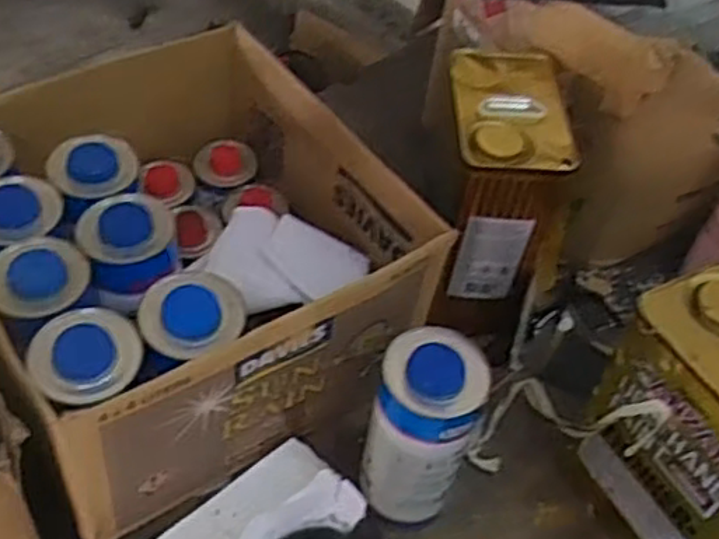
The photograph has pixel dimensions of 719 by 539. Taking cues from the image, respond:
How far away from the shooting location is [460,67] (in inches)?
32.49

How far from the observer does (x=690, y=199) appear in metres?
0.936

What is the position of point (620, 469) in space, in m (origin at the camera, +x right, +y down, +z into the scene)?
(0.219, 0.169, 0.746)

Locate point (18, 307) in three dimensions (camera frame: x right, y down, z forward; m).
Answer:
(-0.270, 0.030, 0.657)

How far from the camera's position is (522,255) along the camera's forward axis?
841 millimetres

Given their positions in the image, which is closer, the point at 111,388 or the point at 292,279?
the point at 111,388

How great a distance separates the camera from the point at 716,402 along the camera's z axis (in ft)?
2.050

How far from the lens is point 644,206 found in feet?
3.150

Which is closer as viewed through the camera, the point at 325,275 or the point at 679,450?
the point at 679,450

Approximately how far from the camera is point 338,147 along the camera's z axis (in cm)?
84.3

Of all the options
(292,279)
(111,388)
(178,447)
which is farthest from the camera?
(292,279)

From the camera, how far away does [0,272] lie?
65.7 centimetres

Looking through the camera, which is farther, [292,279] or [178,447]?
[292,279]

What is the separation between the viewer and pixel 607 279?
3.231 ft

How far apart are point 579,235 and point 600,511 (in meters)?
0.305

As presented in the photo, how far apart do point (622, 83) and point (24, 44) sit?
6.136ft

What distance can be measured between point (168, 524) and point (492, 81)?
510 mm

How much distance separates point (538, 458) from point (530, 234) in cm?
22.4

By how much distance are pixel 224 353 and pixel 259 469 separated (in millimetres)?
185

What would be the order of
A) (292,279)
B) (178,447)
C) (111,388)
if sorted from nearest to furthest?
(111,388), (178,447), (292,279)

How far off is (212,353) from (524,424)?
0.373 meters

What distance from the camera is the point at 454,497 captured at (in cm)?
80.6

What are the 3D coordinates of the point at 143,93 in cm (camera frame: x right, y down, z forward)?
(-22.8, -18.7, 88.5)
